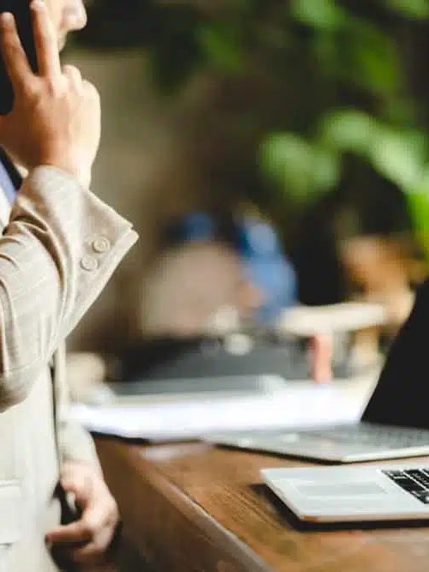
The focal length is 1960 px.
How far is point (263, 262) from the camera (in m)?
3.460
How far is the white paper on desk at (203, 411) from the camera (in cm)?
239.5
